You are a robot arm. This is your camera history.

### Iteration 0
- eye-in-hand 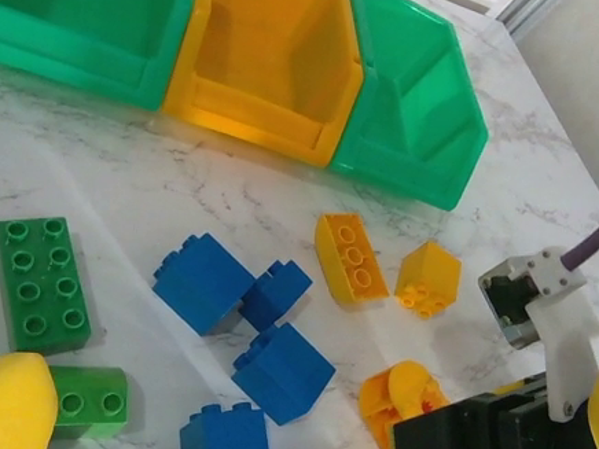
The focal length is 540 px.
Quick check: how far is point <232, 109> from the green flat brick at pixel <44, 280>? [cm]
15.5cm.
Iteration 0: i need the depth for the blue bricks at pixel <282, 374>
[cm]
27.7cm.

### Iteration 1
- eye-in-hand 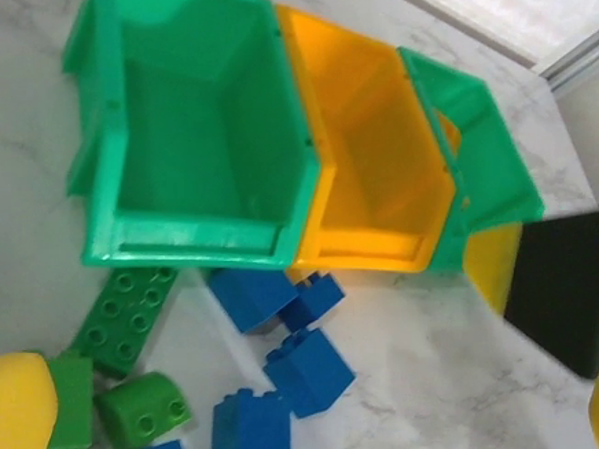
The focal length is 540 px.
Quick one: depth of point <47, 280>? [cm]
28.1cm.
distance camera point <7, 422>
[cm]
8.2cm.
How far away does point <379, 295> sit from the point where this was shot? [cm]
41.2cm.

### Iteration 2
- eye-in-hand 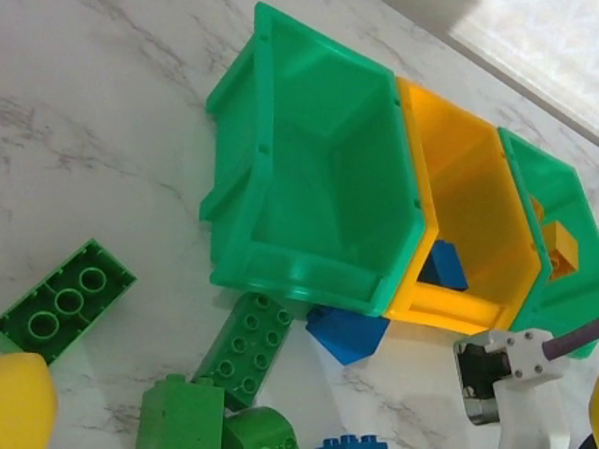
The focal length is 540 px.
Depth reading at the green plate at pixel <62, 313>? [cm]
25.6cm.
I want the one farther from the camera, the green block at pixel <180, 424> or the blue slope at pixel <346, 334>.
The blue slope.
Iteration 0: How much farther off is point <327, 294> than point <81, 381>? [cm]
12.6cm.
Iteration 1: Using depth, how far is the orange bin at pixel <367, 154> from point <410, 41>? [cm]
24.9cm.

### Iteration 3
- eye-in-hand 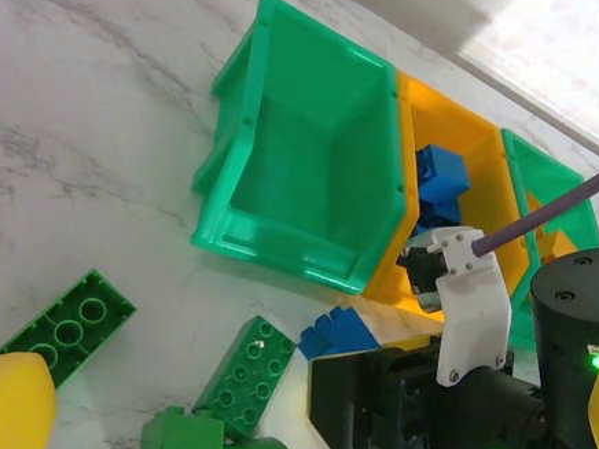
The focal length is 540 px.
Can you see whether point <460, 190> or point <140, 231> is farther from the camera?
Point <460, 190>.
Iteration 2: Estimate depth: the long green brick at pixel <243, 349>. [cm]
29.9cm.
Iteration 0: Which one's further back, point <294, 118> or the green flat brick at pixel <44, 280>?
Point <294, 118>.
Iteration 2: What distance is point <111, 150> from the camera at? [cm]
33.3cm.
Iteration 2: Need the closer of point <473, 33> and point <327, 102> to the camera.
Point <327, 102>.
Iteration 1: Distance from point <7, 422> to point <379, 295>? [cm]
34.7cm.
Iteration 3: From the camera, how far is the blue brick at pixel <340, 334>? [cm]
33.7cm.
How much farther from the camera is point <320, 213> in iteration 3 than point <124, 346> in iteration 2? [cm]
12.4cm.
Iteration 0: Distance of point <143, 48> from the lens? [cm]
37.3cm.
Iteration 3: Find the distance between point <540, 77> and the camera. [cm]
70.4cm.
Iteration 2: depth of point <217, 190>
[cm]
32.0cm.
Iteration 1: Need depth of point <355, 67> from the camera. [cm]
43.8cm.
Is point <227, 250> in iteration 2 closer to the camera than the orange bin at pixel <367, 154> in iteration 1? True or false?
True.
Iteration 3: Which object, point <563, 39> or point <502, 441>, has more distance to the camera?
Point <563, 39>.
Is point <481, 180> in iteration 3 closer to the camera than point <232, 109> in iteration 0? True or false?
False.
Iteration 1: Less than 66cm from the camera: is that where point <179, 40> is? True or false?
True.
